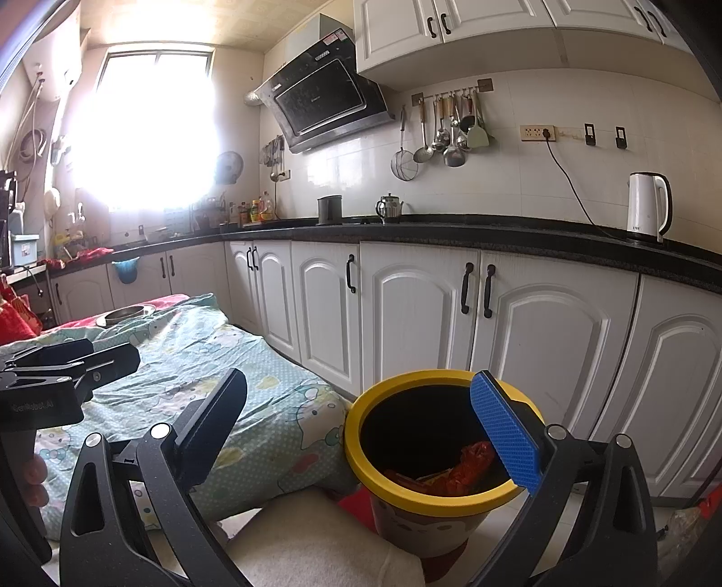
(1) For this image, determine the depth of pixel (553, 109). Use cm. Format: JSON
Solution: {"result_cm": 72.1}
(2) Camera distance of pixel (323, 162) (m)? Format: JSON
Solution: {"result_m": 1.696}
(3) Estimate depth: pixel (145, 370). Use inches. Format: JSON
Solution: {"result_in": 13.4}
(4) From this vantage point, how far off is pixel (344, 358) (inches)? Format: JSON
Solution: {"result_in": 41.6}
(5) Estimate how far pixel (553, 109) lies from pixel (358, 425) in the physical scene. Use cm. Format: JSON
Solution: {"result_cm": 128.9}
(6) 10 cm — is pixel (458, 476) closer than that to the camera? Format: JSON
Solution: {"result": false}
